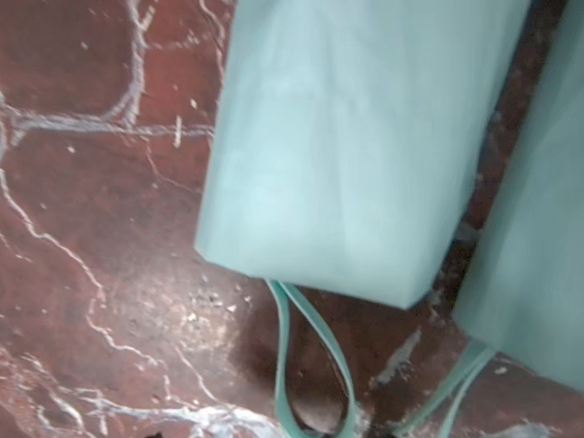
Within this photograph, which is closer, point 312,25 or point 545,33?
point 312,25

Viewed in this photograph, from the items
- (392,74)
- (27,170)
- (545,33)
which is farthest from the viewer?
(27,170)

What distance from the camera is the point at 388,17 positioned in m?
0.078

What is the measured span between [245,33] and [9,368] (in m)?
0.153

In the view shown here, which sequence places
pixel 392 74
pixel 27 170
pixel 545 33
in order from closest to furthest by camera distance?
1. pixel 392 74
2. pixel 545 33
3. pixel 27 170

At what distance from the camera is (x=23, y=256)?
135 millimetres

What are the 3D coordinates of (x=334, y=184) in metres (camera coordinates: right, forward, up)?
(0.009, 0.081, 0.007)

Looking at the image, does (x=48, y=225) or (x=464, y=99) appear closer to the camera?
(x=464, y=99)

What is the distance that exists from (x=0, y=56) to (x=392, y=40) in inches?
5.48

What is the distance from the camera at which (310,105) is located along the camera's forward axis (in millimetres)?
81

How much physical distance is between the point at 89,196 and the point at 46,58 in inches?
1.87

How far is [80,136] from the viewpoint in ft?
0.422

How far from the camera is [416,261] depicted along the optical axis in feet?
0.270

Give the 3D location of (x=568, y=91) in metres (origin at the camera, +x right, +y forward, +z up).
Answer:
(0.061, 0.088, 0.026)

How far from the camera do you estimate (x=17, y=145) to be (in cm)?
13.2

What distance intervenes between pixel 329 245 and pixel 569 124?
0.190 ft

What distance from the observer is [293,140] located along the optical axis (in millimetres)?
82

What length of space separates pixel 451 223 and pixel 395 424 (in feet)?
0.238

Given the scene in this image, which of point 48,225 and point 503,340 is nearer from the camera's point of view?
point 503,340

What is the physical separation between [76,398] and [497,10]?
176 mm

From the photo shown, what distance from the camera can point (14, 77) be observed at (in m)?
0.130

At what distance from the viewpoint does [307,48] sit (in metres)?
0.080

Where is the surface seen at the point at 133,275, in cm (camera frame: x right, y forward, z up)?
(-5.9, 13.0, -2.0)
